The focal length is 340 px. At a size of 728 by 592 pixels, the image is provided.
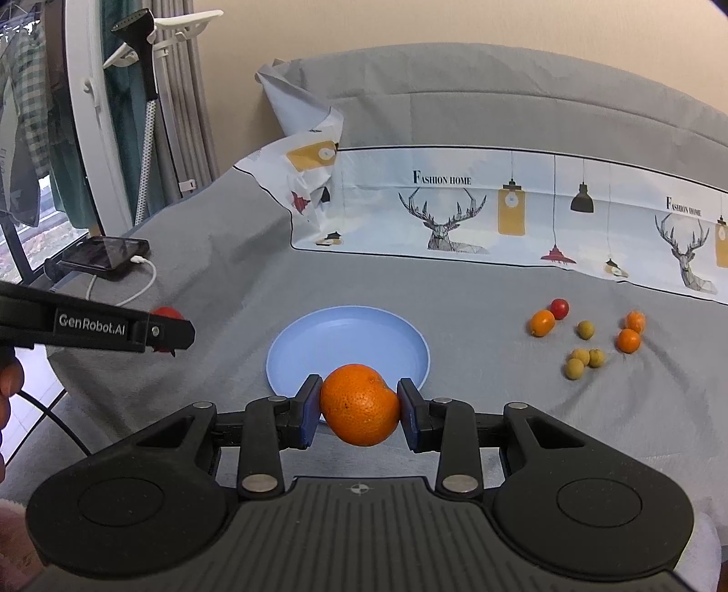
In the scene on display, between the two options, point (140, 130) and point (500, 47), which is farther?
point (140, 130)

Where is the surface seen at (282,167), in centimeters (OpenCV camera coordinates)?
(-16.5, -28.5, 65.5)

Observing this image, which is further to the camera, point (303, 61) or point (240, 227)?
point (303, 61)

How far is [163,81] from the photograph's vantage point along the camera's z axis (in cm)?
62.1

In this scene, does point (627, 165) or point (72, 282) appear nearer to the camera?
point (72, 282)

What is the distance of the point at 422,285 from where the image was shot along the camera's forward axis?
0.557m

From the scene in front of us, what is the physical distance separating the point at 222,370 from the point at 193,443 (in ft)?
1.243

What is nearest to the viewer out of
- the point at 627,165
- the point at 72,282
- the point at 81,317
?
the point at 81,317

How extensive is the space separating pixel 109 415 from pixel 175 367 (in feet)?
0.386

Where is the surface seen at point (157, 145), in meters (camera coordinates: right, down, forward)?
(-0.570, -0.442, 0.750)

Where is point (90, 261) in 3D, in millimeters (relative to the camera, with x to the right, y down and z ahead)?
(-356, -57, 340)

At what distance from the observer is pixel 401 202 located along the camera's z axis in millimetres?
729

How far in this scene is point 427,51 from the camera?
0.577m

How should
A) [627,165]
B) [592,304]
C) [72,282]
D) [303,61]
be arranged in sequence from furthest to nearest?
[303,61] → [627,165] → [592,304] → [72,282]

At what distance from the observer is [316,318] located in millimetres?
467

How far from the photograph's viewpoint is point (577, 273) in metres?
0.551

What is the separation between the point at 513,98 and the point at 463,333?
50.9cm

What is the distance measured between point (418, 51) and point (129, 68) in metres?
0.802

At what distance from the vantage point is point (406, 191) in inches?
28.13

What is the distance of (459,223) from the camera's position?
699 mm

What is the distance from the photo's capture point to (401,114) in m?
0.647

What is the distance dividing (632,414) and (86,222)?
253.0cm

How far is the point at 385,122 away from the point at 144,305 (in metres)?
0.593
